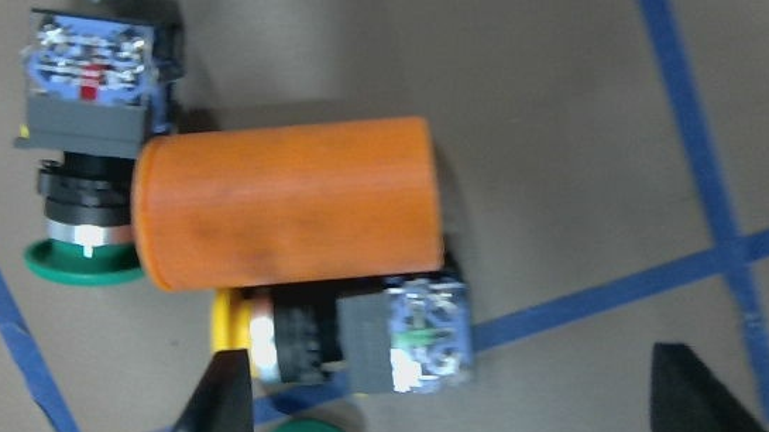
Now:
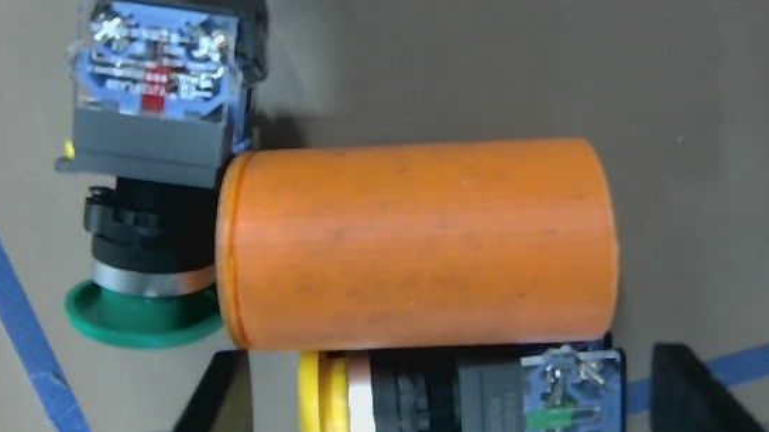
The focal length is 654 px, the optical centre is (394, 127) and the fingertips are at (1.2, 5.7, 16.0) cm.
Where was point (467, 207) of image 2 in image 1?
[322, 167]
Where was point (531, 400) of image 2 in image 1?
[396, 323]
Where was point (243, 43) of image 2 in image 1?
[160, 47]
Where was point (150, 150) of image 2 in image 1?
[87, 129]
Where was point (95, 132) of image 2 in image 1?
[44, 115]
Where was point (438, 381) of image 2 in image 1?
[326, 312]
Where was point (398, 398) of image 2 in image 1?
[292, 325]
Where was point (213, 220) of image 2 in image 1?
[131, 184]
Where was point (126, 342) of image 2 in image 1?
[72, 280]
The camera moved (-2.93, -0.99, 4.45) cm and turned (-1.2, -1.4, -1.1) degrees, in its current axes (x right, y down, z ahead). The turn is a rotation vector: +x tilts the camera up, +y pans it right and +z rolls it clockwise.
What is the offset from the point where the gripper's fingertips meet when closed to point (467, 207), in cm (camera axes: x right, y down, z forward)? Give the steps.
Same point in image 1: (322, 167)
Lens distortion: small
Corrected for the turn = (322, 167) rotated by (1.2, 1.4, 1.1) degrees = (338, 152)
Disparity in x = 338 - 467 = -129 px
Pixels from centre = 338 - 394 = -56 px
Depth = (focal length * move right - pixels from centre * move ahead) / disparity = (654 * (-2.93) - (-56) * 4.45) / (-129) = (-1916.22 - (-249.2)) / (-129) = -1667.02 / (-129) = 12.9 cm
Right of the camera = (x - centre x) * depth / focal length = (467 - 394) * 12.9 / 654 = 1.4 cm
Down from the camera = (y - centre y) * depth / focal length = (207 - 127) * 12.9 / 654 = 1.6 cm
Offset = (right, down, depth) - fingertips = (1.4, 1.6, 12.9) - (1.2, 5.7, 16.0) = (0.2, -4.1, -3.1) cm
Between the fingers? no
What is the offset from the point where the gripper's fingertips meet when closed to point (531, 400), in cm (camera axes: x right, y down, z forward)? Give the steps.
Same point in image 1: (396, 323)
Lens distortion: small
Corrected for the turn = (396, 323) rotated by (1.2, 1.4, 1.1) degrees = (408, 308)
Disparity in x = 408 - 531 = -123 px
Pixels from centre = 408 - 394 = 14 px
Depth = (focal length * move right - pixels from centre * move ahead) / disparity = (654 * (-2.93) - 14 * 4.45) / (-123) = (-1916.22 - 62.3) / (-123) = -1978.52 / (-123) = 16.1 cm
Right of the camera = (x - centre x) * depth / focal length = (531 - 394) * 16.1 / 654 = 3.4 cm
Down from the camera = (y - centre y) * depth / focal length = (400 - 127) * 16.1 / 654 = 6.7 cm
Offset = (right, down, depth) - fingertips = (3.4, 6.7, 16.1) - (1.2, 5.7, 16.0) = (2.2, 1.0, 0.1) cm
Between the fingers? maybe
